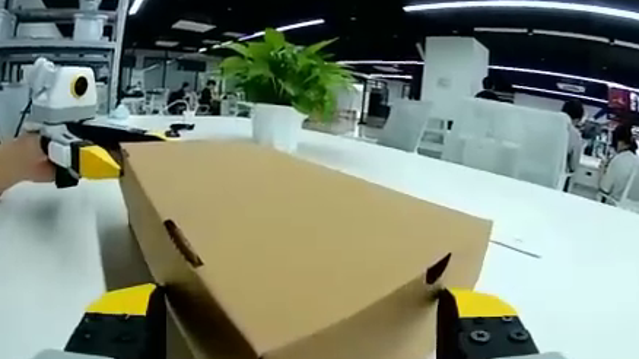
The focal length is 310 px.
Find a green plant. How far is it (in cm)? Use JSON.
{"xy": [273, 70], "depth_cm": 78.0}
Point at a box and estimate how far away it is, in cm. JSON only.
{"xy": [292, 263], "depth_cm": 10.2}
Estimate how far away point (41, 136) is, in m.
0.246
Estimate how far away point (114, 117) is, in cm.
140.6
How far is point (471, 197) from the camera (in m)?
0.554
